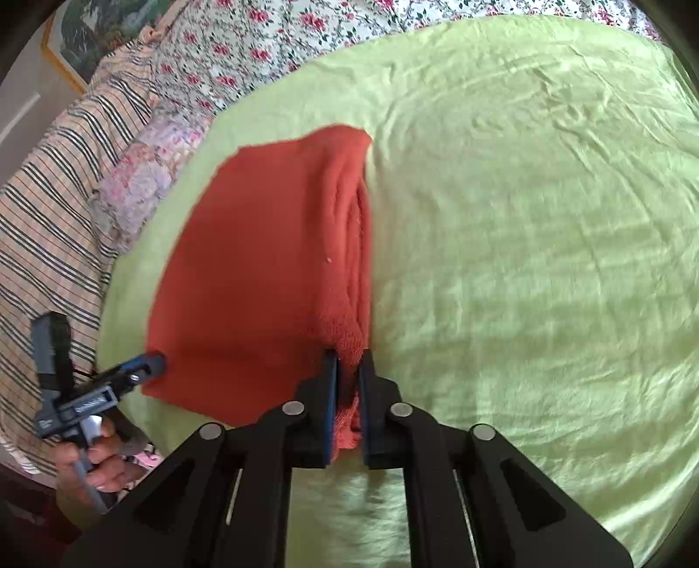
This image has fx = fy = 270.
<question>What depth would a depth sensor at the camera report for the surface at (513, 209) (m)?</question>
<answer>Depth: 0.126 m.</answer>
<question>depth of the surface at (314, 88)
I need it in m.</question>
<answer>Roughly 0.379 m from the viewpoint.</answer>
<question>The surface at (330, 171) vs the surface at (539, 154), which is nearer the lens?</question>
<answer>Pretty sure it's the surface at (539, 154).</answer>
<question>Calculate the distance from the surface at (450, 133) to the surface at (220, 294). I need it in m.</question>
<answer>Straight line: 0.233 m.</answer>
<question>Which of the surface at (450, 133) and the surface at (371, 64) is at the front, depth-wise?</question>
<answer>The surface at (450, 133).</answer>
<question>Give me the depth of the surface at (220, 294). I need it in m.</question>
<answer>0.186 m from the camera.</answer>
